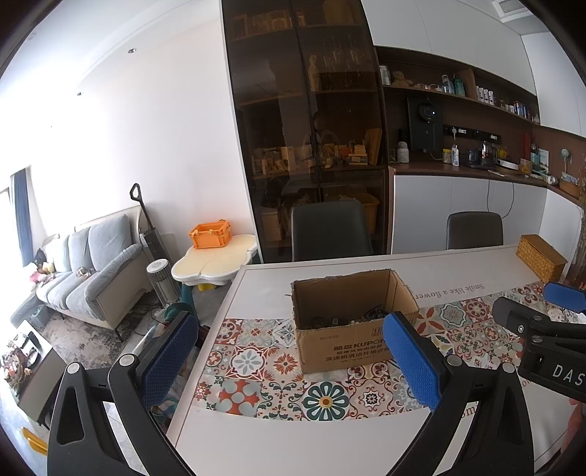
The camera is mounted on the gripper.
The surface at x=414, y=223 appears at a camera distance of 117.0 cm.
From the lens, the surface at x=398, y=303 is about 45.2 cm away.
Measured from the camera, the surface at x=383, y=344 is 38.8 cm away.
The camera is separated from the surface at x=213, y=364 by 47.8 cm.
